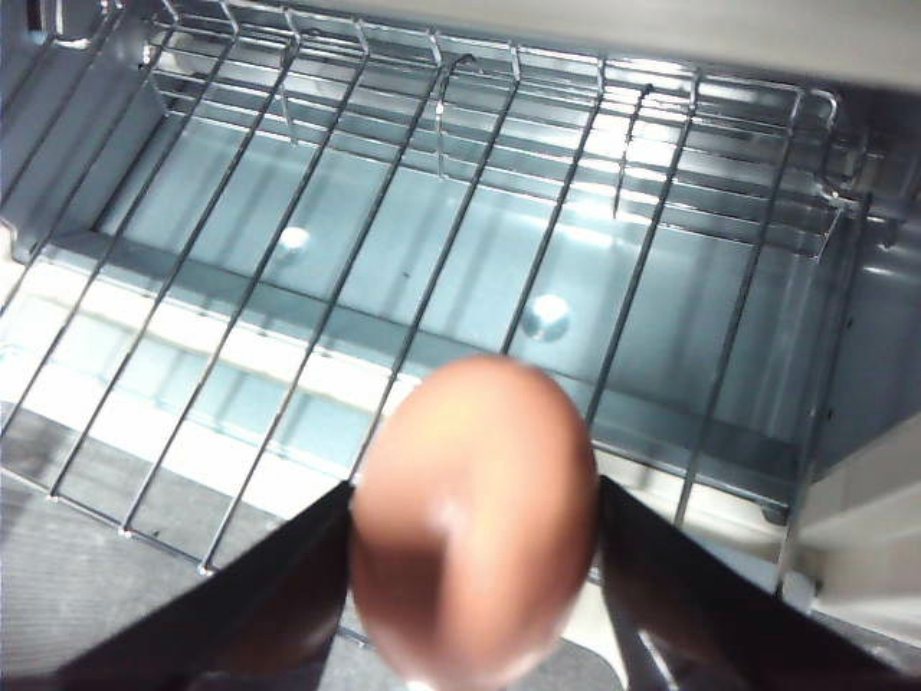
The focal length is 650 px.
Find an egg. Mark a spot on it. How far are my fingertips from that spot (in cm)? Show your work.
Where the fingertips would meet: at (477, 499), depth: about 12.3 cm
Egg: at (471, 546), depth: about 9.1 cm
Forward = object depth - fingertip depth = 9.1 - 12.3 = -3.2 cm
Right of the fingertips: about -0.1 cm
Down from the fingertips: about -0.1 cm
Distance = sqrt(forward^2 + right^2 + down^2) = sqrt((-3.2)^2 + (-0.1)^2 + (-0.1)^2) = 3.2 cm
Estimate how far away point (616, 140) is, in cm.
23.1
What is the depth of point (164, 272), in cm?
23.5
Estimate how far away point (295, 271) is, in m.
0.242
